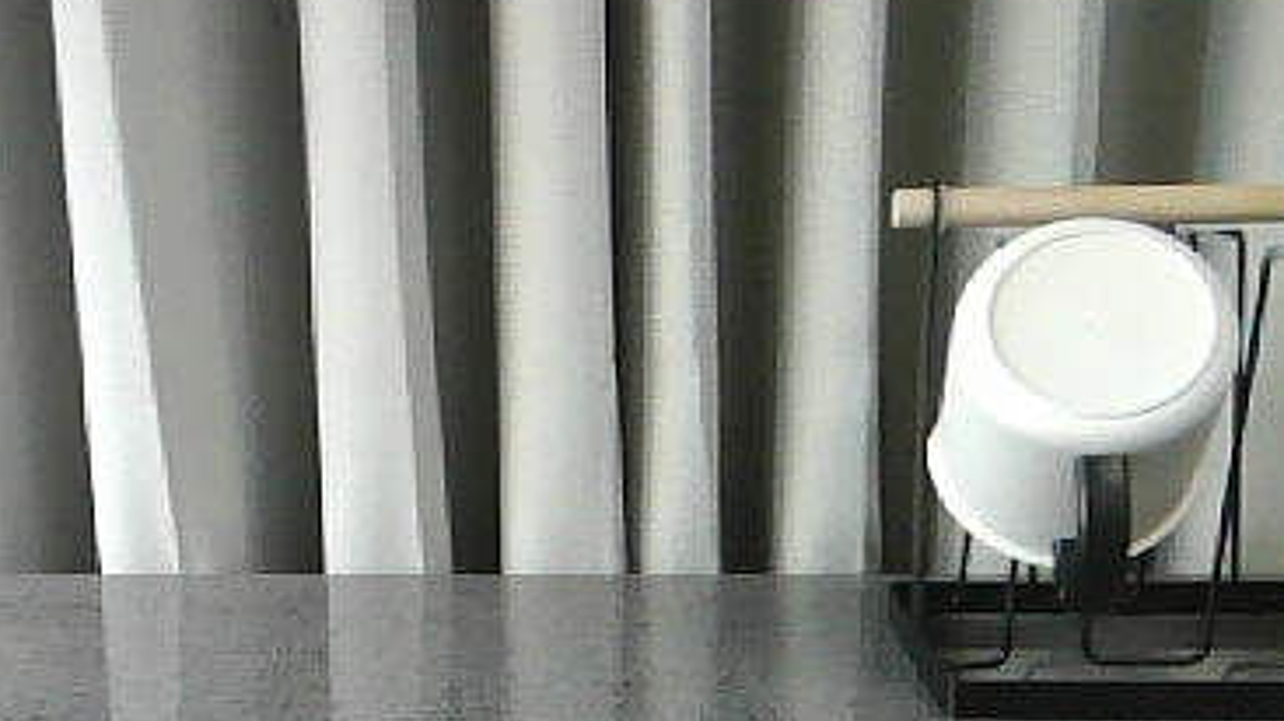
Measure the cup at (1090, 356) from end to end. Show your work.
Actual span ~ 11.6 cm
Endpoints: (1018, 558), (1138, 225)
Apparent span = sqrt((1138 - 1018)**2 + (558 - 225)**2) = 354 px
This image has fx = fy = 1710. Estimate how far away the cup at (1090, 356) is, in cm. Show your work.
Depth = focal length * actual span / apparent span = 1710 * 11.6 / 354 = 56.0 cm
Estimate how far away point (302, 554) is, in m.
0.830
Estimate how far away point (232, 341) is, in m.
0.786
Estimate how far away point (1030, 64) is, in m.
0.716
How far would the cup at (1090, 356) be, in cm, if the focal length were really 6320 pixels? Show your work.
Depth = focal length * actual span / apparent span = 6320 * 11.6 / 354 = 207.1 cm
